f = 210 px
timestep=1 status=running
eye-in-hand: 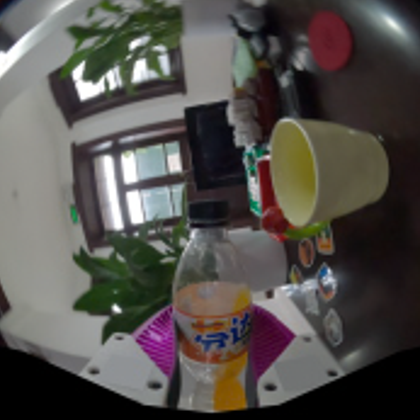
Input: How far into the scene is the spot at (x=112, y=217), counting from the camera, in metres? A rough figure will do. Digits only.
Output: 3.7
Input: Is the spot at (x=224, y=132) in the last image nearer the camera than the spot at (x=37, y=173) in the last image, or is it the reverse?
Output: spot at (x=224, y=132) in the last image
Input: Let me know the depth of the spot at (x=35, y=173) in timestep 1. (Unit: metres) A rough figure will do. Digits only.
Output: 2.3
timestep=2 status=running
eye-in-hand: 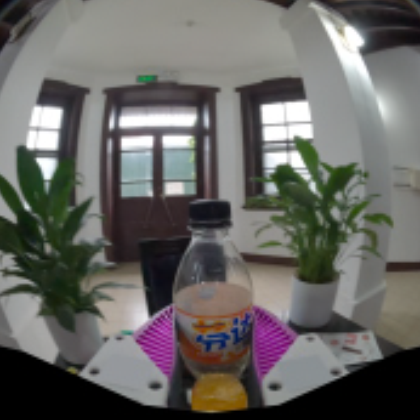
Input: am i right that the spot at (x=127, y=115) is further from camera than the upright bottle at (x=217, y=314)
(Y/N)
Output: Y
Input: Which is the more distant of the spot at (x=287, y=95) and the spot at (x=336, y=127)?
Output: spot at (x=287, y=95)
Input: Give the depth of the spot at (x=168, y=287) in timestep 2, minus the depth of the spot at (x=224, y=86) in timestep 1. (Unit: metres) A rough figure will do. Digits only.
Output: -2.1
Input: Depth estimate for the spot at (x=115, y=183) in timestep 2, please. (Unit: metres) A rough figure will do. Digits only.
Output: 3.3
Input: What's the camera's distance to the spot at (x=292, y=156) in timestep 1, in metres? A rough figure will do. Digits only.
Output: 0.2
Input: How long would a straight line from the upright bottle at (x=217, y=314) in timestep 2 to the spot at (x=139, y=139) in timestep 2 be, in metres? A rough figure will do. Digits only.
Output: 3.7
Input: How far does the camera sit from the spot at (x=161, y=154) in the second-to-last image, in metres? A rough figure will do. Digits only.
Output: 3.5
